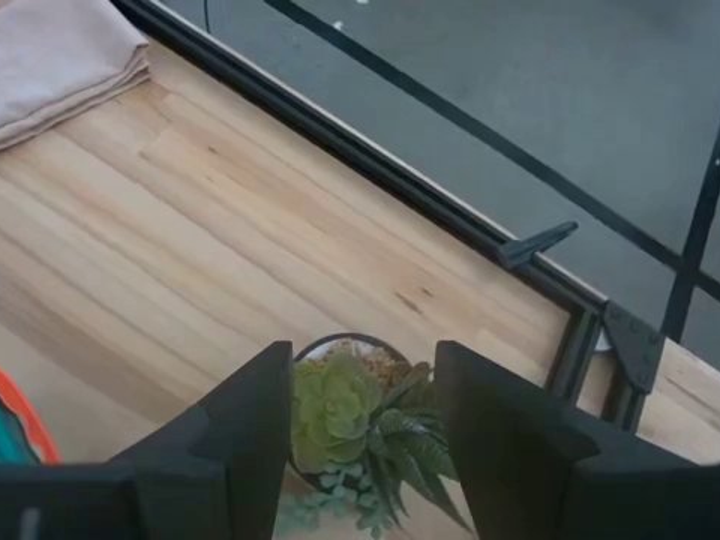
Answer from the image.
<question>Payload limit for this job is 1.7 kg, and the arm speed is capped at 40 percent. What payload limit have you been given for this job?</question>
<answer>1.7 kg</answer>
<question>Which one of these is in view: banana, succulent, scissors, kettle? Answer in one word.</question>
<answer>Succulent</answer>
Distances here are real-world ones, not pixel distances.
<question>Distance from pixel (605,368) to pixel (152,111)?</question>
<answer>45.4 cm.</answer>
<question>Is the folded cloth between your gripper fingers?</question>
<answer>No, the folded cloth lies on the table away from the fingers.</answer>
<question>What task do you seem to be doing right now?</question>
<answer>I seem to be picking up or placing a small potted plant on a wooden table.</answer>
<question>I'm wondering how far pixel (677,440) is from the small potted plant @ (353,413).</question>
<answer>31.6 cm.</answer>
